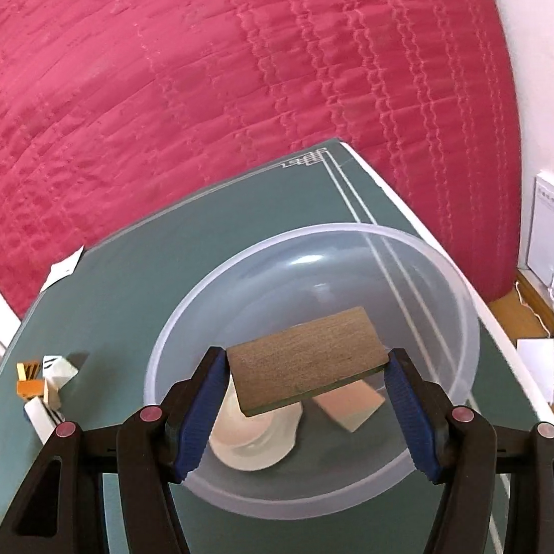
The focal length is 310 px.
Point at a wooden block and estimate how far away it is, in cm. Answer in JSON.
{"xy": [311, 358], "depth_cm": 11.5}
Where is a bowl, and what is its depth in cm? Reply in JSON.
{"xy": [314, 272], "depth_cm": 27.3}
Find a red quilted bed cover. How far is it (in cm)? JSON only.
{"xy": [93, 77], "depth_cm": 44.2}
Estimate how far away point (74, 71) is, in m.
0.420
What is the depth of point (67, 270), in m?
0.561
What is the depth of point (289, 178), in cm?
47.9
